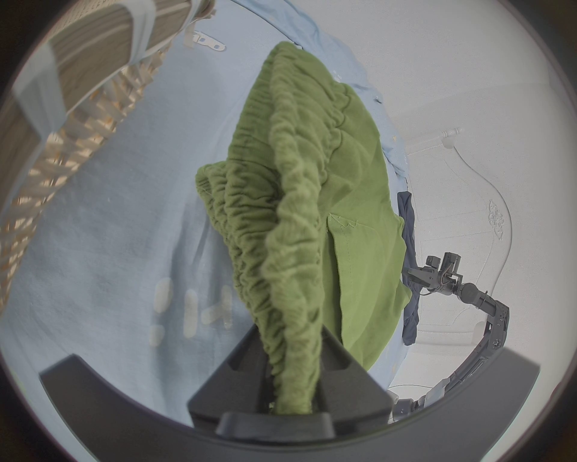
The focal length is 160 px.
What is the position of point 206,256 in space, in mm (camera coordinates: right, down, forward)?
(-44, 14, 78)

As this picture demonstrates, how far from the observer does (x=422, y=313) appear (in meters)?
0.66

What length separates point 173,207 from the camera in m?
0.07

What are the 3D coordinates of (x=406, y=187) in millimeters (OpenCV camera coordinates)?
(779, -284, 851)

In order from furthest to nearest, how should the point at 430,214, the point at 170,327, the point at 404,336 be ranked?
the point at 430,214 → the point at 404,336 → the point at 170,327

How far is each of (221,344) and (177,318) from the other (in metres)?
0.03

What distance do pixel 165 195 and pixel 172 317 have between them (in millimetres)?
62

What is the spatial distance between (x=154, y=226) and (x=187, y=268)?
1.06 inches

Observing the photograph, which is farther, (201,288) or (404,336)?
(404,336)

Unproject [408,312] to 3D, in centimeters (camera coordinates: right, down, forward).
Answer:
(42.4, 28.6, 42.6)

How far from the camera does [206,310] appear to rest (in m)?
0.07

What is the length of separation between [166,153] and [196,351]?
0.11 meters

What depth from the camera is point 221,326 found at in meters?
0.08

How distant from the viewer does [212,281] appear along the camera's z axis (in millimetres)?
77

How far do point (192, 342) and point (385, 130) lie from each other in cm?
72.8

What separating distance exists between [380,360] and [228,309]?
0.41 m

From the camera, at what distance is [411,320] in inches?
17.71

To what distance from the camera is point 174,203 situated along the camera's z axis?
0.07 m

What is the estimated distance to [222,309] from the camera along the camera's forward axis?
7.8 cm

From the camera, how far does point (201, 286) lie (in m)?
0.07

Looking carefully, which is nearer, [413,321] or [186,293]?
[186,293]

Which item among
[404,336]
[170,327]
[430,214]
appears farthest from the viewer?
[430,214]
